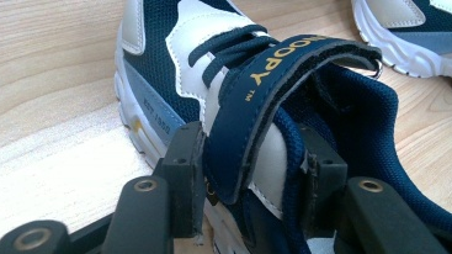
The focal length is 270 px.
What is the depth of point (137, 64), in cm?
13.2
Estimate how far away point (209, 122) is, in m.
0.100
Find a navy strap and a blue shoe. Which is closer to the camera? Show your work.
Navy strap: at (271, 77), depth ≈ 8.4 cm
Blue shoe: at (429, 33), depth ≈ 22.0 cm
Compare the depths: 8.4 < 22.0
Closer: navy strap
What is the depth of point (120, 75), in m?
0.151
